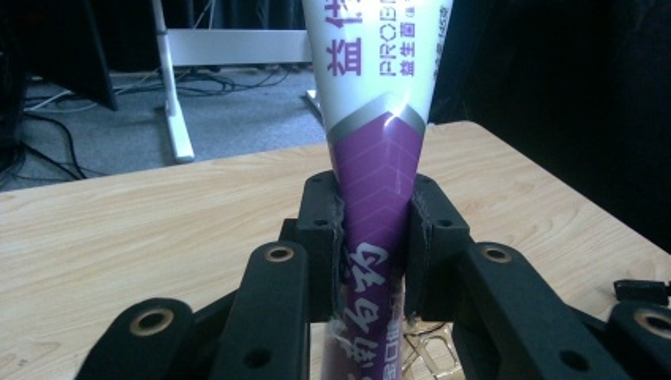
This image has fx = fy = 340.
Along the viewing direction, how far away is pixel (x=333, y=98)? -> 3.2 inches
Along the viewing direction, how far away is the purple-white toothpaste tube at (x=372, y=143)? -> 3.2 inches
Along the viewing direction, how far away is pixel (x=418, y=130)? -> 3.3 inches
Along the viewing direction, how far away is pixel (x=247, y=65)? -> 82.9 inches
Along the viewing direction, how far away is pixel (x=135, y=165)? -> 51.9 inches
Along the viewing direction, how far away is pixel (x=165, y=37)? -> 52.7 inches
